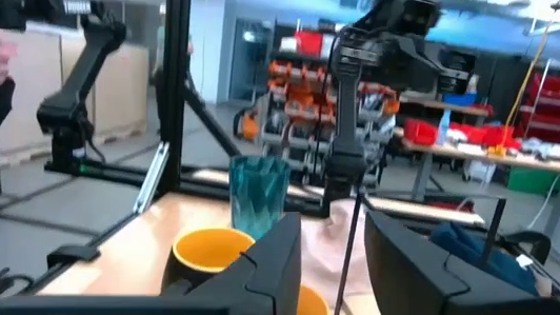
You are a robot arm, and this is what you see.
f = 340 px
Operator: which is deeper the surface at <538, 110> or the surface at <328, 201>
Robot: surface at <538, 110>
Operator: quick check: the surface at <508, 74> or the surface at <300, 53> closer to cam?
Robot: surface at <300, 53>
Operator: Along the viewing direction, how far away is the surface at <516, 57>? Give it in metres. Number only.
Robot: 3.62
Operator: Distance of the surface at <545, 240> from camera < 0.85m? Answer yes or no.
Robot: Yes.
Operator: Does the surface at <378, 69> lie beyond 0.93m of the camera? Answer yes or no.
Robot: No.
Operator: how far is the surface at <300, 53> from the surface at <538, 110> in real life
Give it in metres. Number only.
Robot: 3.04
